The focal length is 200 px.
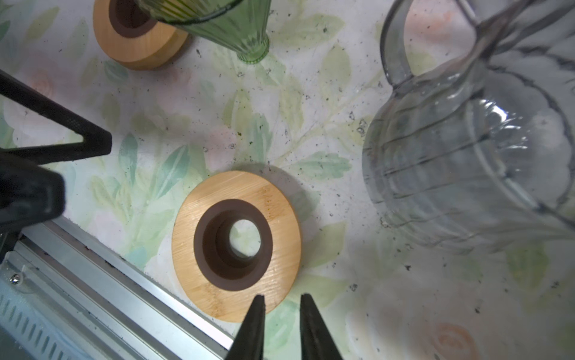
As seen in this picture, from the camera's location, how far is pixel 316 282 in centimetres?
15.7

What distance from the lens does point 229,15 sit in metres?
0.101

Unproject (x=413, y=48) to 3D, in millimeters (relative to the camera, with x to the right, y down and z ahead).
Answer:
(100, -102, 154)

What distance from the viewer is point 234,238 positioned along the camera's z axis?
0.175 meters

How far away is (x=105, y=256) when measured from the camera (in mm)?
200

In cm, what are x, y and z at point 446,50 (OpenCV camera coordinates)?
(12.2, -9.8, 15.0)

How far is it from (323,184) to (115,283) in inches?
8.53

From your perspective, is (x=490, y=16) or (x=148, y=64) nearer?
(x=490, y=16)

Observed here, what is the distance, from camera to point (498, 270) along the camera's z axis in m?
0.134

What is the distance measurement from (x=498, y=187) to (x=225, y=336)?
0.196 m

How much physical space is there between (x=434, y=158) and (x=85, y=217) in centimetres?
29.6

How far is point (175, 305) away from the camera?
18.1 cm

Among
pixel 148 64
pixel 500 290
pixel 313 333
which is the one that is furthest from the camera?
pixel 148 64

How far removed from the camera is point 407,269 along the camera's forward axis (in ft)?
0.475

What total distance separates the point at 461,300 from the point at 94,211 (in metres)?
0.324

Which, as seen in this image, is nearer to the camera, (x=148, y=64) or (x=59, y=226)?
(x=148, y=64)

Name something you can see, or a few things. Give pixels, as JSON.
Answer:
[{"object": "wooden ring", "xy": [283, 249]}]

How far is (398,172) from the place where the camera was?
0.108 m
